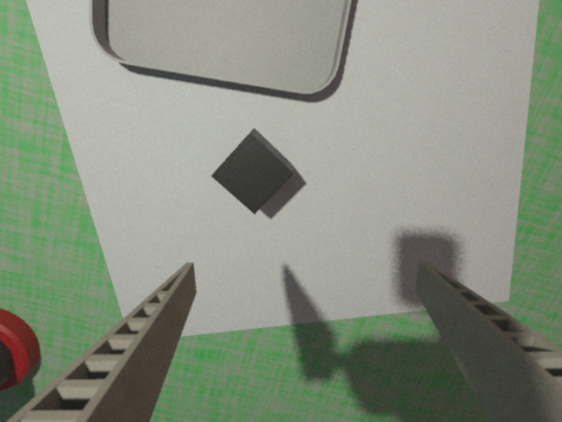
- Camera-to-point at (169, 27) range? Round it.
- The point at (169, 27) has a depth from the camera of 0.26 m.
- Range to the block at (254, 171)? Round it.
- The block at (254, 171) appears at a camera distance of 0.26 m.
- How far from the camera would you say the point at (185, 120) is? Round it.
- The range from the camera to the point at (185, 120) is 0.29 m.
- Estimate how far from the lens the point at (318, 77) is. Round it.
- The camera is separated from the point at (318, 77) by 0.28 m.
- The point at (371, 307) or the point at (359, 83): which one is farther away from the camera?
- Between the point at (371, 307) and the point at (359, 83), the object deeper in the scene is the point at (371, 307).
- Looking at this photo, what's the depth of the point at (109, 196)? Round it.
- The range from the camera to the point at (109, 196) is 0.31 m.
